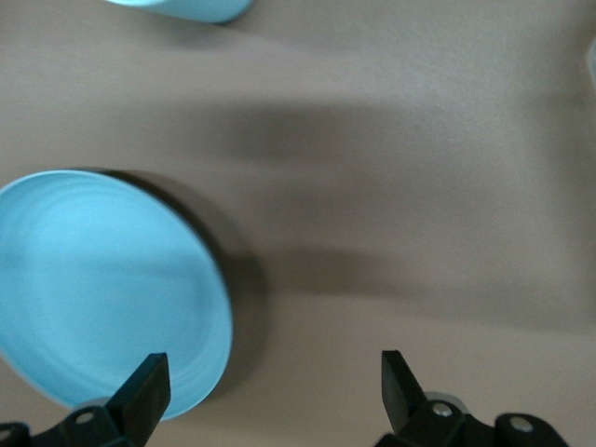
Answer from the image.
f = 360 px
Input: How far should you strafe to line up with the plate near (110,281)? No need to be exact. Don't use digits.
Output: Five inches to the left.
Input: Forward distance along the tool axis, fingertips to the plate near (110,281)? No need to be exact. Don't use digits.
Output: Four inches.
